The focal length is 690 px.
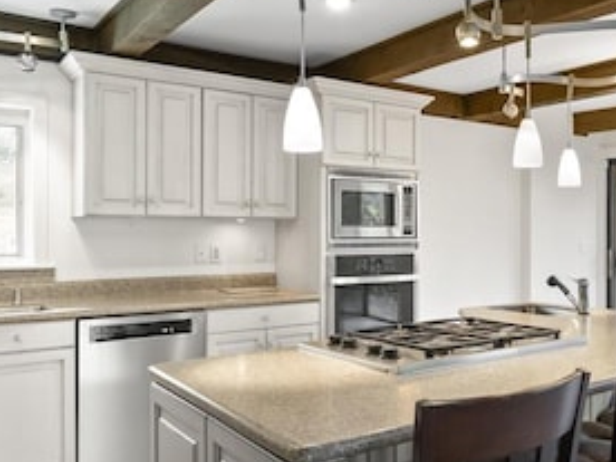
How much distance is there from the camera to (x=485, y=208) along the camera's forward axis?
18.7ft

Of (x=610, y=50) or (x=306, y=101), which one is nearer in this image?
(x=306, y=101)

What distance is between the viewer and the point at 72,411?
12.3ft

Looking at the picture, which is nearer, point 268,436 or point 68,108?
point 268,436

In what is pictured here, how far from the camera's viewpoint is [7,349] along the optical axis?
3.62 metres

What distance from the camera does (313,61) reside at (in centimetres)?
484

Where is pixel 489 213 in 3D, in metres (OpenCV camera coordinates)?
(1.57, -0.15, 5.72)

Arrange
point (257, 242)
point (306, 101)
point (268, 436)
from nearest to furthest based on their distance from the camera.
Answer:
point (268, 436), point (306, 101), point (257, 242)

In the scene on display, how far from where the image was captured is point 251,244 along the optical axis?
4838 mm

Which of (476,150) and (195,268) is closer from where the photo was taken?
(195,268)

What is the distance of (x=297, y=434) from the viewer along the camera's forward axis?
4.64 ft

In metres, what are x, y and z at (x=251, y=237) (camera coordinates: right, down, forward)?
(-0.35, 0.05, 4.84)

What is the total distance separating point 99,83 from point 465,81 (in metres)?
2.52

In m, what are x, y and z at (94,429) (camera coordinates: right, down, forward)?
(-1.04, 1.02, 3.81)

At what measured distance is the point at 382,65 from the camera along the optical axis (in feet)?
13.8

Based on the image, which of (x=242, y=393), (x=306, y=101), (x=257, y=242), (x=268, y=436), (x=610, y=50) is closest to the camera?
(x=268, y=436)

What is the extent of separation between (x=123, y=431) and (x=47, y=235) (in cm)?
121

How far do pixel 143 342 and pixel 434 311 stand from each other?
2399 mm

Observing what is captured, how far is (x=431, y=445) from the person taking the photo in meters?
1.22

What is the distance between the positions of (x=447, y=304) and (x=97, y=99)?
9.76 ft

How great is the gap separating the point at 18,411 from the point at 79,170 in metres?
1.32

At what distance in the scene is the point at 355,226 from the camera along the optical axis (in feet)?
14.6

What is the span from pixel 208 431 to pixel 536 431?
0.84 meters
